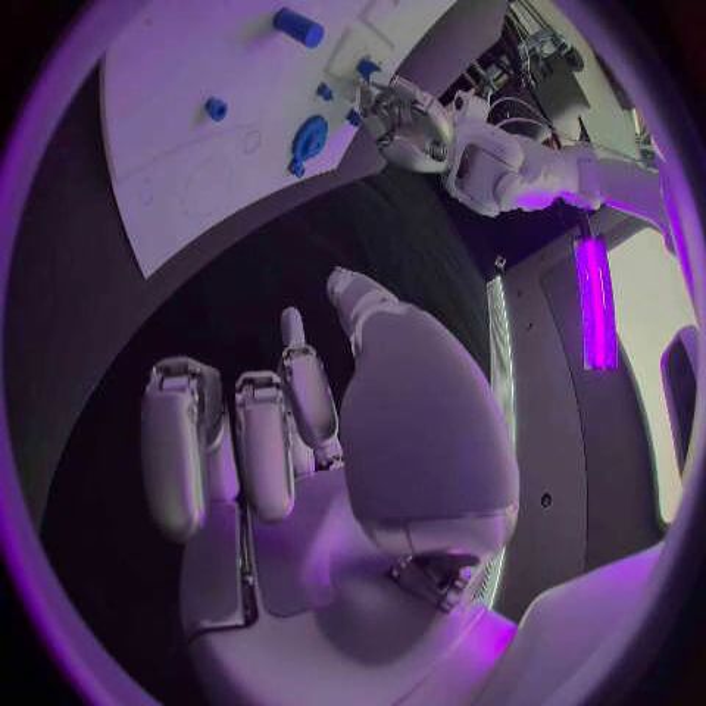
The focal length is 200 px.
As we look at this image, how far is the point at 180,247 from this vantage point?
0.171 m

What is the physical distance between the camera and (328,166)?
0.337 m

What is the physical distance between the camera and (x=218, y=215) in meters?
0.196

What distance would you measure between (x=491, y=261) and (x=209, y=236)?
3.215 m

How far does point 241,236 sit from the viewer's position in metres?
0.302

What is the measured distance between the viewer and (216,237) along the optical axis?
0.248 meters

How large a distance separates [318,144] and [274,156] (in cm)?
6.7

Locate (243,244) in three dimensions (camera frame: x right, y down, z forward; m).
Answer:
(-0.188, -0.156, 0.309)

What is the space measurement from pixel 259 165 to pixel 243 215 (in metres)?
0.103

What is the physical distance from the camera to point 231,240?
282mm

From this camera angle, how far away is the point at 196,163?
11.6 centimetres

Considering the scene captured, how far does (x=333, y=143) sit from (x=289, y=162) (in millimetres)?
104

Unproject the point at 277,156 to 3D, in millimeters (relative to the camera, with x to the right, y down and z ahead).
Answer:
(-93, -208, 204)

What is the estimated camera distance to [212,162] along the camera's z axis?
13.1 centimetres

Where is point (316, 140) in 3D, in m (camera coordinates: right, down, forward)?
(-0.042, -0.237, 0.214)

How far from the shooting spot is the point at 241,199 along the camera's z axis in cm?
21.3
